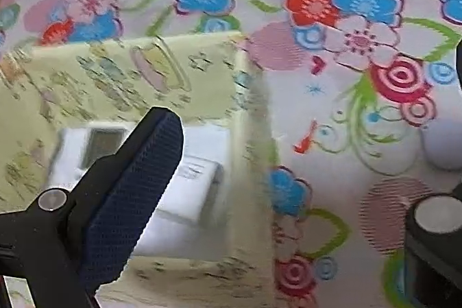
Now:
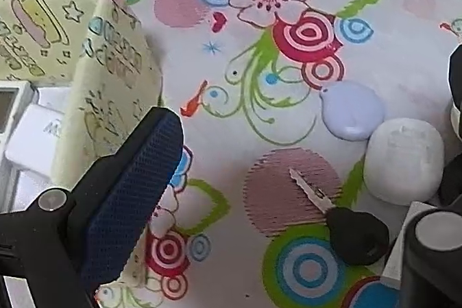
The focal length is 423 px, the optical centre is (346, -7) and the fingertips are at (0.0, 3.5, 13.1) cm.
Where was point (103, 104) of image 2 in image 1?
[257, 151]
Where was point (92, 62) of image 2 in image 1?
[247, 114]
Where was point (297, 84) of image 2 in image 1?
[398, 122]
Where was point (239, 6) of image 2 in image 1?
[334, 50]
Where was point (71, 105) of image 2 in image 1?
[232, 155]
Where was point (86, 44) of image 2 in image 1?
[237, 97]
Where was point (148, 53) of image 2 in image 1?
[264, 97]
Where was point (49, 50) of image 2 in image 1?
[165, 94]
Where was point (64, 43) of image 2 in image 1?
[185, 89]
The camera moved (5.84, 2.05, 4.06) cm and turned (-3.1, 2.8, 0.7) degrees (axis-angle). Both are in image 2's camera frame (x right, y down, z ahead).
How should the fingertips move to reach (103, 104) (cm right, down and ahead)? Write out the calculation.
Same point in image 1: (257, 151)
Lens distortion: too large to triangulate
Estimated depth: about 17.5 cm
Right of the camera: about -11.7 cm
Down from the camera: about 5.3 cm
From the fingertips = (right, down, depth) - fingertips = (-11.7, 5.3, 17.5) - (0.0, 3.5, 13.1) = (-11.7, 1.8, 4.4) cm
Is that point where the fingertips would close? no
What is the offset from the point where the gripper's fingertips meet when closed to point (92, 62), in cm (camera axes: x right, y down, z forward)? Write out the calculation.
Same point in image 1: (247, 114)
Lens distortion: too large to triangulate
Estimated depth: about 17.5 cm
Right of the camera: about -12.2 cm
Down from the camera: about 3.3 cm
From the fingertips = (right, down, depth) - fingertips = (-12.2, 3.3, 17.5) - (0.0, 3.5, 13.1) = (-12.2, -0.2, 4.4) cm
Is that point where the fingertips would close? no
